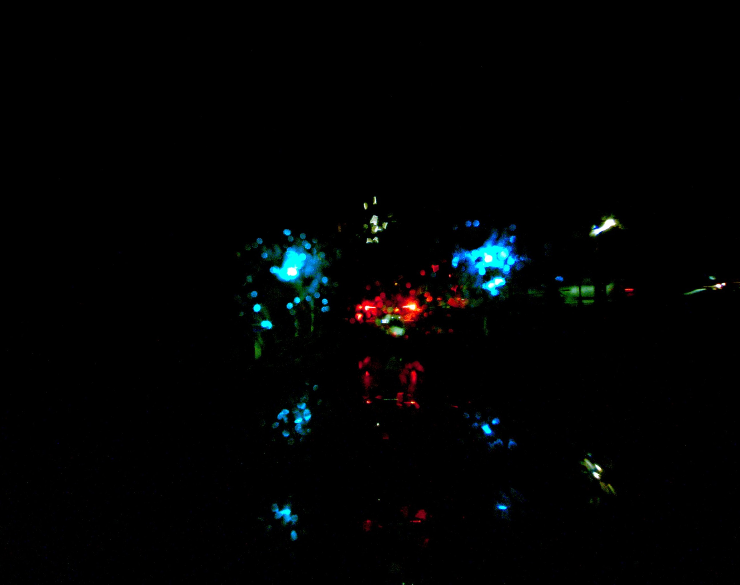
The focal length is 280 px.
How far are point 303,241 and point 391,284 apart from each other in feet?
36.4

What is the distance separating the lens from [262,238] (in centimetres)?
2200

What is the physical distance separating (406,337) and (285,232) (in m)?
13.5

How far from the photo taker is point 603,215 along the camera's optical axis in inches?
596

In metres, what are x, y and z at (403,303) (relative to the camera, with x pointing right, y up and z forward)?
(0.87, -0.39, 8.42)

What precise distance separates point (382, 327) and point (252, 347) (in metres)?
3.69

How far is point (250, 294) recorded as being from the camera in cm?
3040

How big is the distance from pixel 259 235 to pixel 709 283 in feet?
159

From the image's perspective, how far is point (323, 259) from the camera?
102ft

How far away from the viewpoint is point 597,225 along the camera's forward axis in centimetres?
1538

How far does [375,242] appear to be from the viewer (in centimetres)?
3069

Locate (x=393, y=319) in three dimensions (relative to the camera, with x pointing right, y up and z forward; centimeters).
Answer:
(55, -87, 836)

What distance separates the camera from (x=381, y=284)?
3083 cm

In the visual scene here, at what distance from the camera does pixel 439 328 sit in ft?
40.6

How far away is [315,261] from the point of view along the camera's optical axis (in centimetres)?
3144

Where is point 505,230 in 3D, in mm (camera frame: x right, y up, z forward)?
(3915, 1800, 8340)
